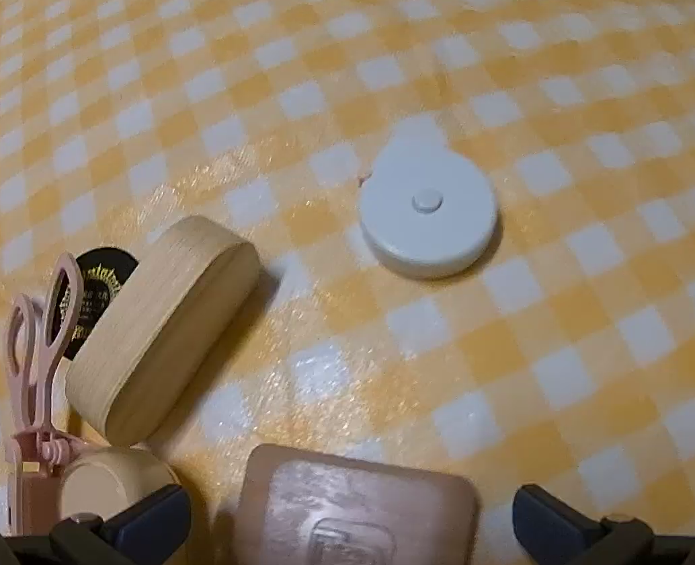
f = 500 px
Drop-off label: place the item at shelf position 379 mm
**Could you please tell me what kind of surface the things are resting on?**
A checked tablecloth

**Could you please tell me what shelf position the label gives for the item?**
The label gives a shelf position of 379 mm.

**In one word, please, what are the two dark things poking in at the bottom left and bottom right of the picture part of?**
Gripper

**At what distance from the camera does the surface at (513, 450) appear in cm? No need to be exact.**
16 centimetres

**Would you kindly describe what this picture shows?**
Several small items, including a pale round object with a button, a rounded wooden piece, a pink tool with looped handles and a brown rounded slab, lie on a yellow and white checked cloth, with dark gripper tips at the bottom edge.

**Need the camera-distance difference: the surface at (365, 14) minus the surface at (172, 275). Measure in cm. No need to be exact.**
8 centimetres

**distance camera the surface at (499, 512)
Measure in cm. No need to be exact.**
15 centimetres

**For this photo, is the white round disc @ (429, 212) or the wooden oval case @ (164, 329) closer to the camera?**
the wooden oval case

